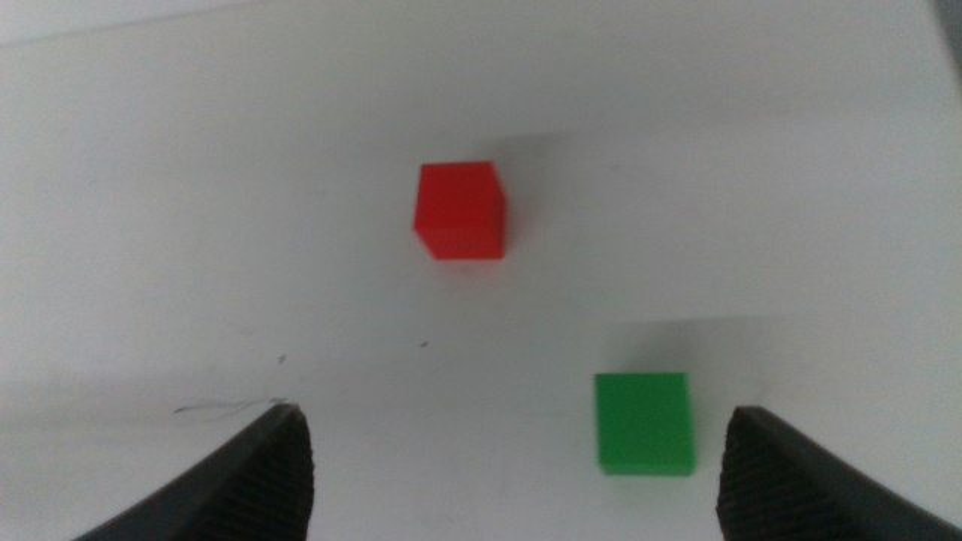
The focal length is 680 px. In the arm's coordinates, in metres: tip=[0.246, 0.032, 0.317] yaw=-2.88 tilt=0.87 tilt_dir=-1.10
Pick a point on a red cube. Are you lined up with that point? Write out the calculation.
Red cube: pixel (460, 211)
Spot straight below the gripper: below the image
Error right in the image: about -0.076 m
Error up in the image: about 0.212 m
Image right, in the arm's axes = (cos(yaw), sin(yaw)) = (cos(-2.88), sin(-2.88)) = (-0.966, -0.259)
Image up, in the arm's axes = (-sin(yaw), cos(yaw)) = (0.259, -0.966)
Move = error right * image right + error up * image up = -0.076 * (-0.966, -0.259) + 0.212 * (0.259, -0.966) = (0.128, -0.185) m
New position = tip + move = (0.246, 0.032) + (0.128, -0.185) = (0.374, -0.153) m
Length of the move = sqrt(0.128^2 + (-0.185)^2) = 0.225 m
Lined up (within 0.02 m)? 0.225 >= 0.02, so no
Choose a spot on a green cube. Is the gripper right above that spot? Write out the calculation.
Green cube: pixel (644, 424)
Spot straight below the gripper: below the image
Error right in the image: about 0.021 m
Error up in the image: about 0.072 m
Image right, in the arm's axes = (cos(yaw), sin(yaw)) = (cos(-2.88), sin(-2.88)) = (-0.966, -0.259)
Image up, in the arm's axes = (-sin(yaw), cos(yaw)) = (0.259, -0.966)
Move = error right * image right + error up * image up = 0.021 * (-0.966, -0.259) + 0.072 * (0.259, -0.966) = (-0.002, -0.075) m
New position = tip + move = (0.246, 0.032) + (-0.002, -0.075) = (0.244, -0.043) m
Length of the move = sqrt((-0.002)^2 + (-0.075)^2) = 0.075 m
Lined up (within 0.02 m)? 0.075 >= 0.02, so no
